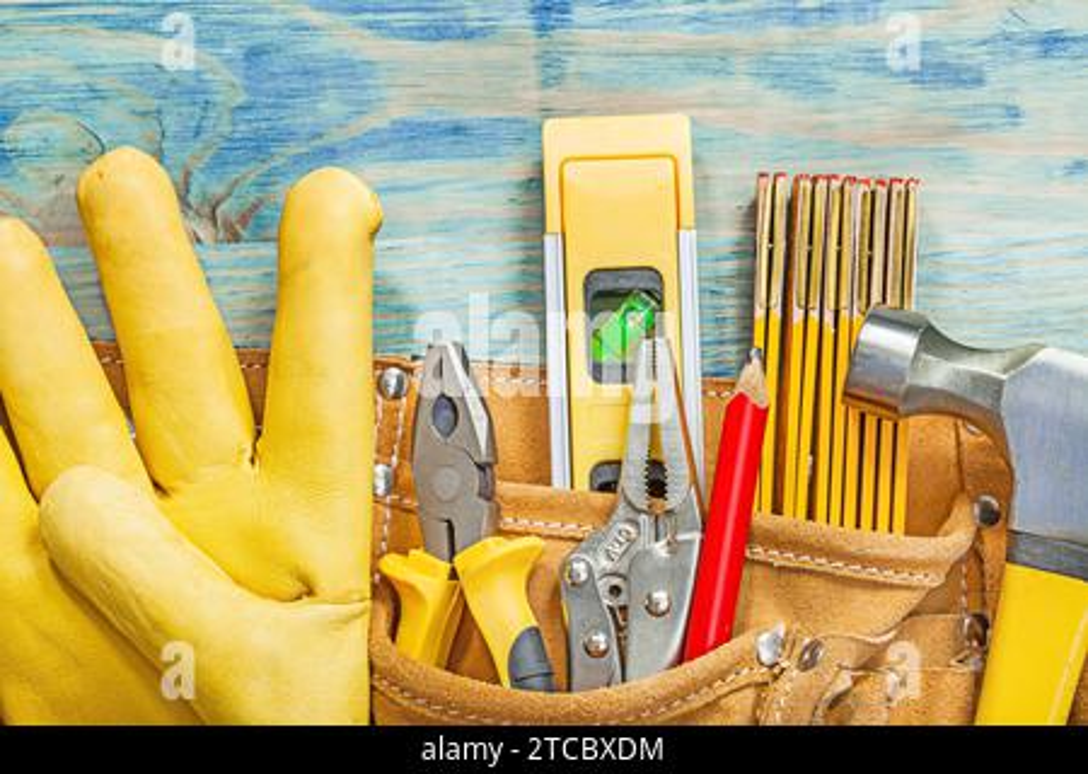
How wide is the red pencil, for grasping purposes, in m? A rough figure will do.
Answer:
About 0.01 metres across.
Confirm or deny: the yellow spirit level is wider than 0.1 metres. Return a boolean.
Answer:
false
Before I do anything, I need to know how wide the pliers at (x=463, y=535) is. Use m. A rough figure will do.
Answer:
Around 0.04 metres across.
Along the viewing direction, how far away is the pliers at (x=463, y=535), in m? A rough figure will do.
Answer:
I'd estimate 0.71 metres.
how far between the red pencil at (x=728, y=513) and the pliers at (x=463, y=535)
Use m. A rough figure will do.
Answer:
About 0.08 metres, straight-line.
